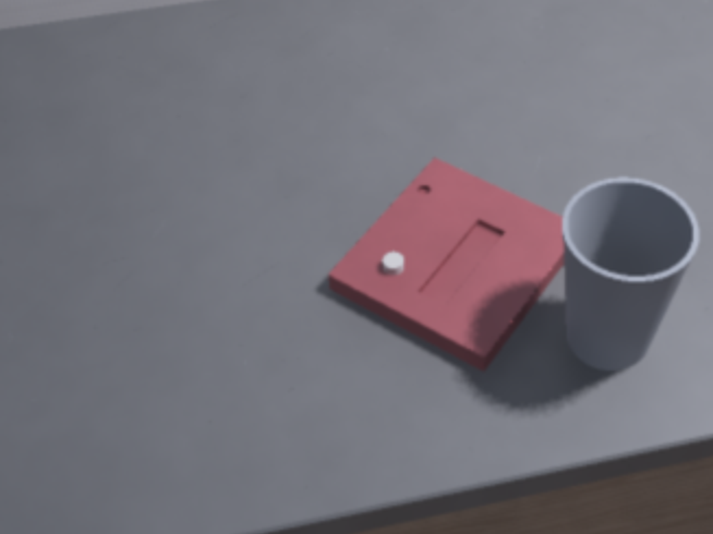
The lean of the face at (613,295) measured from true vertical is 6°.
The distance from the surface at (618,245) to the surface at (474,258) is 11 cm.
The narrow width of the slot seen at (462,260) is 2 cm.
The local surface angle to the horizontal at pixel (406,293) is 0°.
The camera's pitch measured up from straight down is 39°.
